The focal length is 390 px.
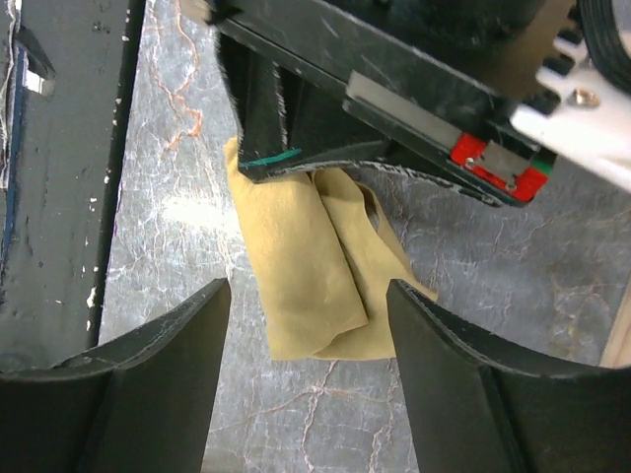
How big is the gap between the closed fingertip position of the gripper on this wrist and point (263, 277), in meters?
0.03

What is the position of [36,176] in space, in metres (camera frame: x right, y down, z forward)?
(-0.162, -0.036, 0.224)

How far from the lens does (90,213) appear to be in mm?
222

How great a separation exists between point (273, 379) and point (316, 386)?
2.5 cm

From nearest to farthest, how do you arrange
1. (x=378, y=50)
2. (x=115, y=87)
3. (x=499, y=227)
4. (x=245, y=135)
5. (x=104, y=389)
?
1. (x=104, y=389)
2. (x=378, y=50)
3. (x=245, y=135)
4. (x=499, y=227)
5. (x=115, y=87)

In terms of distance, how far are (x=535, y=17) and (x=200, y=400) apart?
135 mm

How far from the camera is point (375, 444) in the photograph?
8.49 inches

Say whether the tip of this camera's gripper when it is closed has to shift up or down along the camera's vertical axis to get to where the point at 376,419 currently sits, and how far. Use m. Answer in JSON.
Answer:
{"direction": "down", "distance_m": 0.080}

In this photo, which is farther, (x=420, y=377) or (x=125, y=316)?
(x=125, y=316)

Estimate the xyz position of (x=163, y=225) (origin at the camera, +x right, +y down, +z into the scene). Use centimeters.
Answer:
(-8.5, -0.7, 21.7)

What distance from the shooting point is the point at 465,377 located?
0.249 ft

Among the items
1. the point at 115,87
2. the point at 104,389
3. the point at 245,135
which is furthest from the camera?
the point at 115,87

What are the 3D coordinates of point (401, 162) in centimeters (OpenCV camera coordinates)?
(2.6, -2.2, 11.5)

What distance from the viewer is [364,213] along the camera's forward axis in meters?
0.18

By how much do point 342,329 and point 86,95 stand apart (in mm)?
188

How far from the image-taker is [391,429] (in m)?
0.21

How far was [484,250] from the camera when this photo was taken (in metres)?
0.19

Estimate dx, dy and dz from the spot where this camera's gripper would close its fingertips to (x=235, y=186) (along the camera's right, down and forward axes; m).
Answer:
(-0.036, -0.045, 0.039)

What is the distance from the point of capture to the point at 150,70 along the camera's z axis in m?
0.20

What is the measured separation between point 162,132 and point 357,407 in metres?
0.19

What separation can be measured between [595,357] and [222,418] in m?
0.20

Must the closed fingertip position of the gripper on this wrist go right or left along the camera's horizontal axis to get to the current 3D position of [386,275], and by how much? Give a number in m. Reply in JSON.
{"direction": "right", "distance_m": 0.037}

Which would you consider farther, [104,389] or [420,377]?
[420,377]

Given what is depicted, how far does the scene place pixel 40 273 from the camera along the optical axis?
0.23m

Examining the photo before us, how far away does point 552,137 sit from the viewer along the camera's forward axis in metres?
0.08

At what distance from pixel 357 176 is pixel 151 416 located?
146 mm

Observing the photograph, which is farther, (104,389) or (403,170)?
(403,170)
